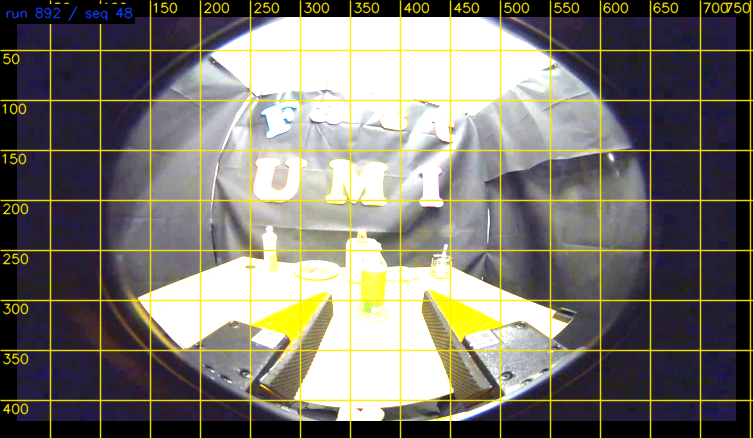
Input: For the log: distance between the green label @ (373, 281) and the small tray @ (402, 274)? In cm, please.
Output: 37.3 cm
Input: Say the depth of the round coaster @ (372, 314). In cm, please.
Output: 39.3 cm
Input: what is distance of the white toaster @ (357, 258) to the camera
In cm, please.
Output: 64.5 cm
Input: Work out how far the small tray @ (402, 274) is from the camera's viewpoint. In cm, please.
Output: 74.0 cm
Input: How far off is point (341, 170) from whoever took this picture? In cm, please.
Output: 94.3 cm
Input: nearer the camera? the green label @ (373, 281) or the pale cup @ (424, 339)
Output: the pale cup
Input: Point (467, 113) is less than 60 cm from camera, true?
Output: no
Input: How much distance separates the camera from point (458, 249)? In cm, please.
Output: 106.5 cm
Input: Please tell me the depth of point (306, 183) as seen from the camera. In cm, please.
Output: 89.5 cm
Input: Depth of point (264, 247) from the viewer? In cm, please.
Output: 61.8 cm
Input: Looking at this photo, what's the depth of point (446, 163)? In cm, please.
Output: 105.0 cm
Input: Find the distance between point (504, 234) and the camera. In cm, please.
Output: 95.4 cm
